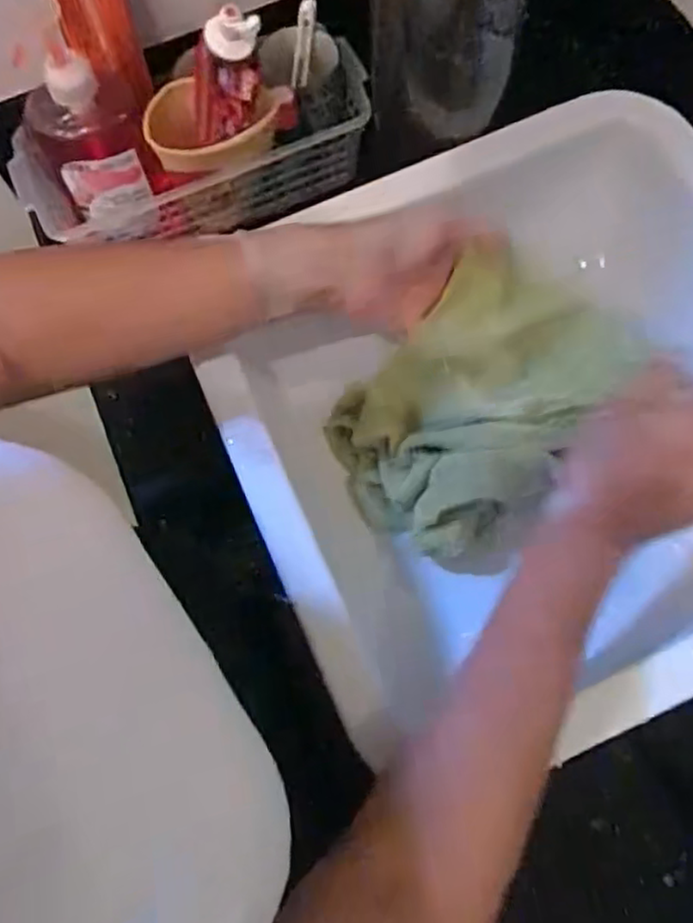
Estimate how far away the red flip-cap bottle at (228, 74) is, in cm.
50.7
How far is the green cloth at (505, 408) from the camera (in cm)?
49.1
